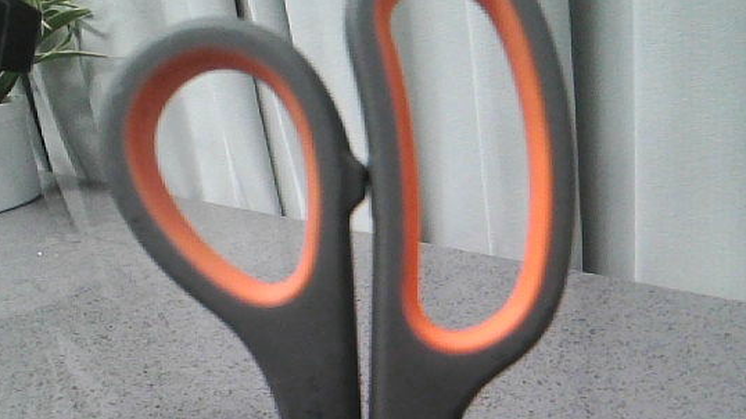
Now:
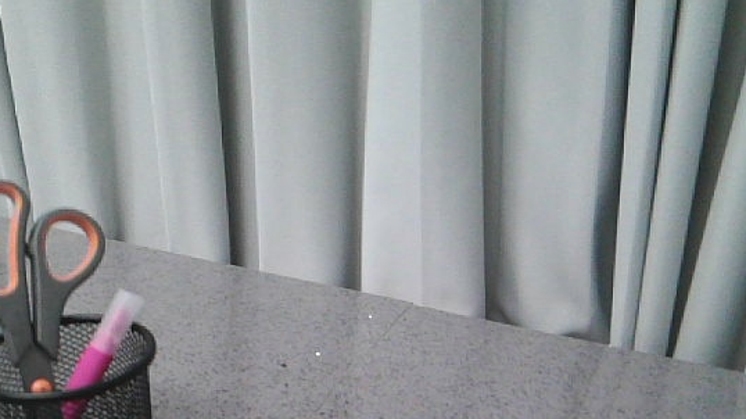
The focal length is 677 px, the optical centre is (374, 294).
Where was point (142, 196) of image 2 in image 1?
[456, 186]
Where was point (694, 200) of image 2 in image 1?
out of view
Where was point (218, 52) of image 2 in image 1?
out of view
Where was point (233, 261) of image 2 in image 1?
[588, 272]
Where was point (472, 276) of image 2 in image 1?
out of view
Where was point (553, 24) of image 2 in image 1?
out of view
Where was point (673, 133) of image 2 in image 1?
out of view
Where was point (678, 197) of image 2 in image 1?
out of view
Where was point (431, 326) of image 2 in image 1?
out of view
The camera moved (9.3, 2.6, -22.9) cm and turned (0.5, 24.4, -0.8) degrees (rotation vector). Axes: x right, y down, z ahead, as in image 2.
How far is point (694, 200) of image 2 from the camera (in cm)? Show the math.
Same point in image 1: out of view, so can't triangulate
Estimated depth ≈ 58.2 cm
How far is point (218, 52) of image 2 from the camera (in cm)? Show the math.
Same point in image 1: out of view, so can't triangulate
Estimated depth ≈ 68.3 cm
